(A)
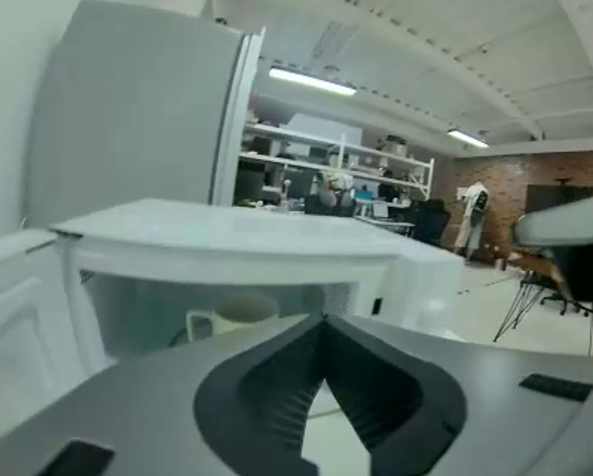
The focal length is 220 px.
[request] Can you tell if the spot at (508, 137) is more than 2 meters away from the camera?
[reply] Yes.
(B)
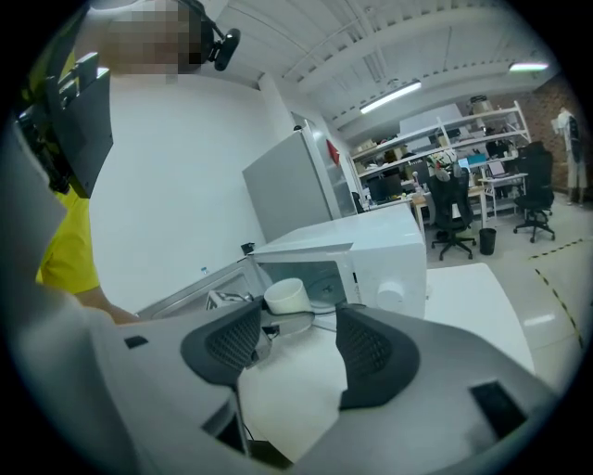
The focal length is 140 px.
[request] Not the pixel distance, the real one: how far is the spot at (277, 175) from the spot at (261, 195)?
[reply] Around 0.18 meters.
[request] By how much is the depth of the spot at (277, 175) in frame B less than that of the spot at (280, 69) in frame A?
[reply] 1.52 meters.
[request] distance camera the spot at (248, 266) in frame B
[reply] Around 0.41 meters.
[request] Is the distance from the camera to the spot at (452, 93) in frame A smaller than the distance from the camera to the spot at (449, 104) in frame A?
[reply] Yes.
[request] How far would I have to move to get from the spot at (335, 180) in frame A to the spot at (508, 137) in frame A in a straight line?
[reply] Around 4.35 meters.
